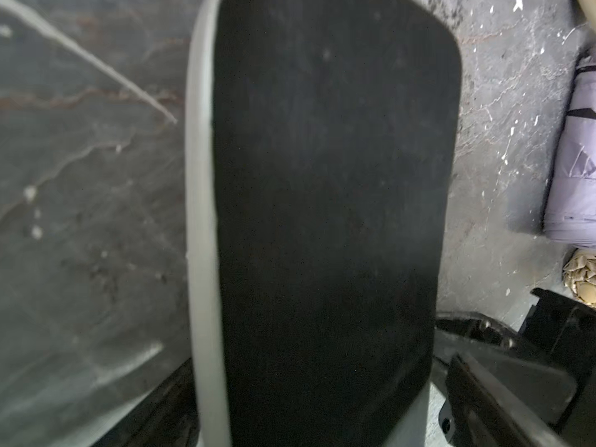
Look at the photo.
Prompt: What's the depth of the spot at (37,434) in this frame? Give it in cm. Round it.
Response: Its depth is about 9 centimeters.

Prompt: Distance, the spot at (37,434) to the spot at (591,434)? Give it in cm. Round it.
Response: It comes to 19 centimeters.

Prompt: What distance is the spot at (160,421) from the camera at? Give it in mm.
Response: The depth is 76 millimeters.

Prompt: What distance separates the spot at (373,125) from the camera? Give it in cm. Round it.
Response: It's 8 centimeters away.

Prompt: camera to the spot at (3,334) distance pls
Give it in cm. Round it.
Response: Roughly 8 centimeters.

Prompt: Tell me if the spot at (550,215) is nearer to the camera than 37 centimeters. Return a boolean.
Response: true

